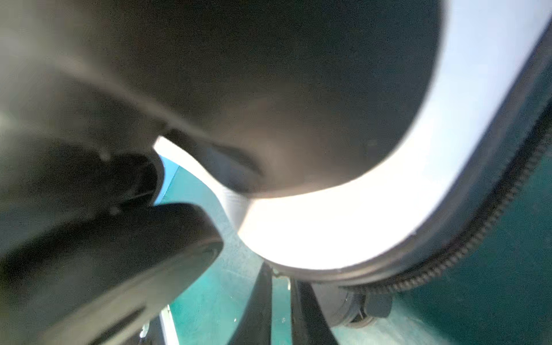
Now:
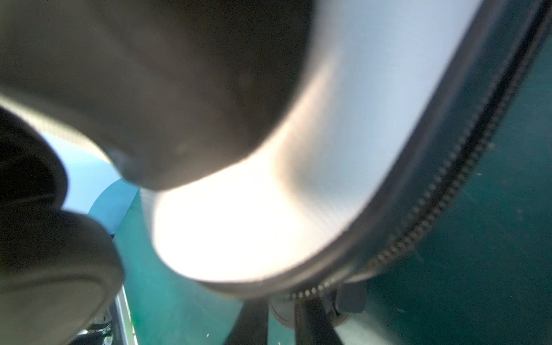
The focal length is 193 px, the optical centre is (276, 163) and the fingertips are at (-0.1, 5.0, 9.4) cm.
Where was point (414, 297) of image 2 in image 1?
[433, 310]
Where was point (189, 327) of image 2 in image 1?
[218, 310]
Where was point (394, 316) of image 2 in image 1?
[412, 325]
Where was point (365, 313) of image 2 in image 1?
[387, 319]
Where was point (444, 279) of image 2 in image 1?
[465, 296]
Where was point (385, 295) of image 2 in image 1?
[407, 307]
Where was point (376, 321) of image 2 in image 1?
[394, 327]
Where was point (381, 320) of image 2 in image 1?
[399, 327]
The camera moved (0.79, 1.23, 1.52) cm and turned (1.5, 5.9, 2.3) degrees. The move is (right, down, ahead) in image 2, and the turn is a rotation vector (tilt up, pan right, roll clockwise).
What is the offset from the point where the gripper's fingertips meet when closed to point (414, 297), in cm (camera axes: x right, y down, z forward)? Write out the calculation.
Match in image 1: (433, 310)
Lens distortion: small
With the camera's turn undone = (433, 310) rotated by (-1.5, -5.9, -2.3) degrees = (410, 301)
Disparity in x = 410 - 414 = -4 px, too small to triangulate
Depth by eye ≈ 12.3 cm
Right of the camera ≈ 8.8 cm
Down from the camera ≈ 8.0 cm
Offset = (right, down, depth) - fingertips = (8.8, 8.0, 12.3) - (-0.1, 5.0, 9.4) = (8.9, 3.0, 2.9) cm
Between the fingers? no
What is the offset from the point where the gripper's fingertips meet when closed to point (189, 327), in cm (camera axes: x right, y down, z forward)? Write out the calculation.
Match in image 1: (218, 310)
Lens distortion: small
With the camera's turn undone = (218, 310) rotated by (-1.5, -5.9, -2.3) degrees = (201, 327)
Disparity in x = 201 - 189 = 12 px
Pixels from centre = 201 - 276 = -75 px
Depth = (focal length · move right - pixels from centre · move ahead) / disparity = (193 · 0.79 - (-75) · 1.52) / 12 = (152.47 - (-114)) / 12 = 266.47 / 12 = 22.2 cm
Right of the camera ≈ -10.0 cm
Down from the camera ≈ 17.6 cm
Offset = (right, down, depth) - fingertips = (-10.0, 17.6, 22.2) - (-0.1, 5.0, 9.4) = (-9.9, 12.6, 12.8) cm
Between the fingers? no
